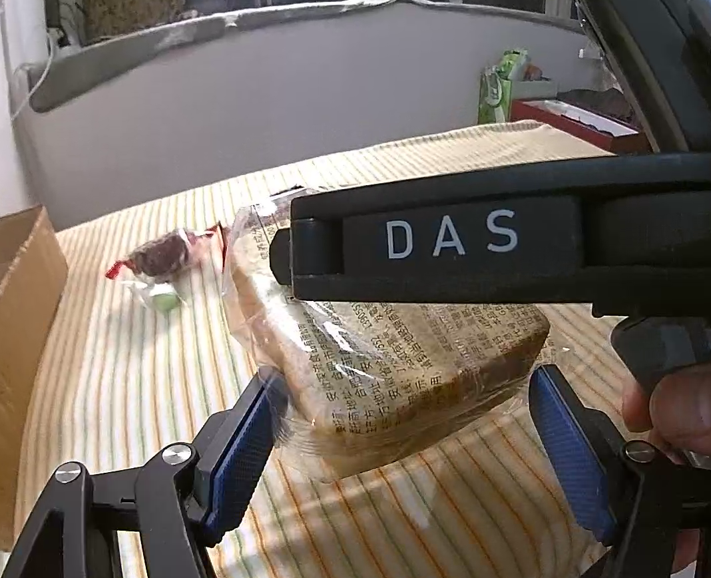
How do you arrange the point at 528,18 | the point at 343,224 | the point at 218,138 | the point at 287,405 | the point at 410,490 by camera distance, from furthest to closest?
the point at 528,18 → the point at 218,138 → the point at 410,490 → the point at 287,405 → the point at 343,224

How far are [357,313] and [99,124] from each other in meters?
0.766

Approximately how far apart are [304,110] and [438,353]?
795 mm

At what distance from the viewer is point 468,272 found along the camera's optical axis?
5.4 centimetres

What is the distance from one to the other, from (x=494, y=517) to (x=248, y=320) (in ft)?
0.376

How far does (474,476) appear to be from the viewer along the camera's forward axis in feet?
0.487

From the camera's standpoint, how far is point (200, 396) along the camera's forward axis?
190 mm

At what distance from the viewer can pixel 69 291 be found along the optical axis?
0.266 metres

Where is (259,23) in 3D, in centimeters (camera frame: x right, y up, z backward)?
(-19.8, 49.1, -64.2)

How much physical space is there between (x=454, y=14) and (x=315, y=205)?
3.190 ft

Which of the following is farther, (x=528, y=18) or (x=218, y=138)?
(x=528, y=18)

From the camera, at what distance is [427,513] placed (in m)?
0.138

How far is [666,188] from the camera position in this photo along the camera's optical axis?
0.038m

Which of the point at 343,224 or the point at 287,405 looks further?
the point at 287,405

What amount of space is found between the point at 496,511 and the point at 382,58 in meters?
0.873

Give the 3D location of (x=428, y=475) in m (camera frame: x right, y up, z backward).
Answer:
(0.027, -0.075, -0.151)

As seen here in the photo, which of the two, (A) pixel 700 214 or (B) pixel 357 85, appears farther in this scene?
(B) pixel 357 85

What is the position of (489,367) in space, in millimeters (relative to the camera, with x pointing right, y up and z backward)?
(34, -20, -99)

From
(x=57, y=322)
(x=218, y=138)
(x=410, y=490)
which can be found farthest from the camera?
(x=218, y=138)

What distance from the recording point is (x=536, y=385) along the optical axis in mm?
106

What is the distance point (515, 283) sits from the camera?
50 mm

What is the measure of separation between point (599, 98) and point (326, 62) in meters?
0.796

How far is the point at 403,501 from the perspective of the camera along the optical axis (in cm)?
14.3
